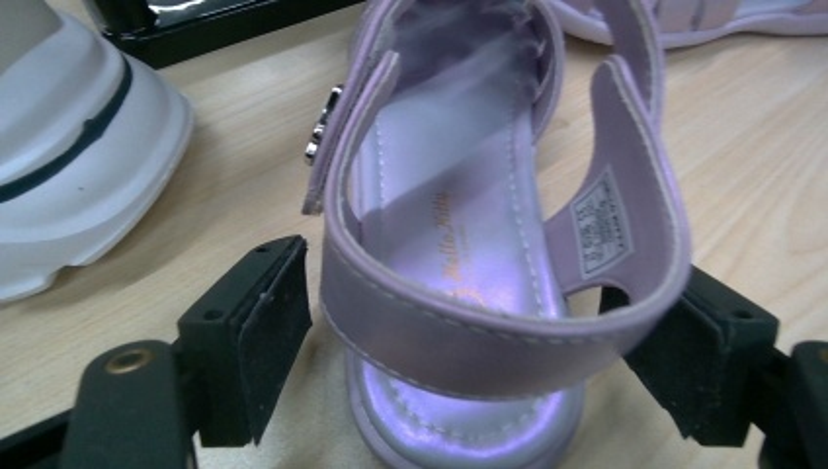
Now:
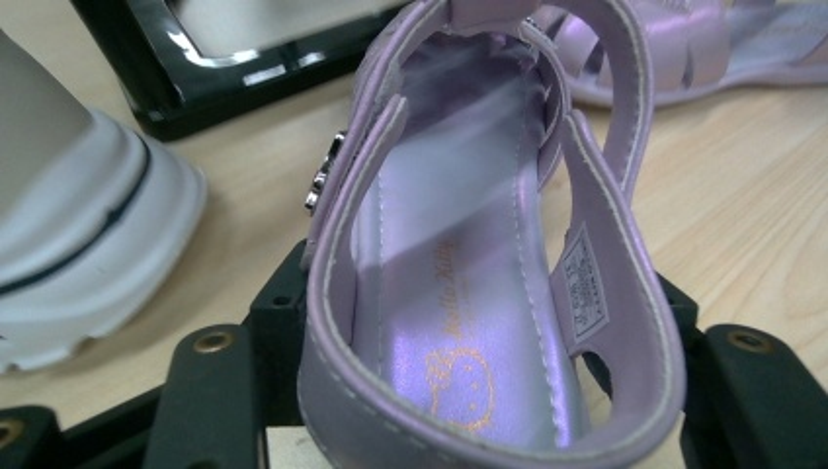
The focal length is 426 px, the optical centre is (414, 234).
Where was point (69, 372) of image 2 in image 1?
[45, 306]
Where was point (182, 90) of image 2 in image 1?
[158, 11]
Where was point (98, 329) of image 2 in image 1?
[79, 257]
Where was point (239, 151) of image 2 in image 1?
[225, 81]
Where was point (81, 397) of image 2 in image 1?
[61, 332]
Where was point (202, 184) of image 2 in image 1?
[188, 108]
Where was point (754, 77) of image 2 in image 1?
[758, 24]
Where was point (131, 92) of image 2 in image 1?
[101, 9]
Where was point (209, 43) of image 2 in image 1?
out of view
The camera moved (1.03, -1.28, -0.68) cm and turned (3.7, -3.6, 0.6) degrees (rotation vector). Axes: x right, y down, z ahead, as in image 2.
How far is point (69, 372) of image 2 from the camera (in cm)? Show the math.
In image 1: (45, 306)
Lens distortion: small
Corrected for the turn = (45, 306) rotated by (-3.7, 3.6, -0.6) degrees = (86, 334)
Shift in y = 334 - 372 = -38 px
Pixels from centre = 334 - 234 = 100 px
Depth = (focal length * move down - pixels from centre * move ahead) / shift = (426 * (-1.28) - 100 * (-0.68)) / (-38) = (-545.28 - (-68)) / (-38) = -477.28 / (-38) = 12.6 cm
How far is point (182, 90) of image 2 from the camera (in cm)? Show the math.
In image 1: (158, 11)
Lens distortion: small
Corrected for the turn = (158, 11) rotated by (-3.7, 3.6, -0.6) degrees = (198, 54)
Shift in y = 54 - 90 = -36 px
Pixels from centre = 54 - 234 = -180 px
Depth = (focal length * move down - pixels from centre * move ahead) / shift = (426 * (-1.28) - (-180) * (-0.68)) / (-36) = (-545.28 - 122.4) / (-36) = -667.68 / (-36) = 18.5 cm
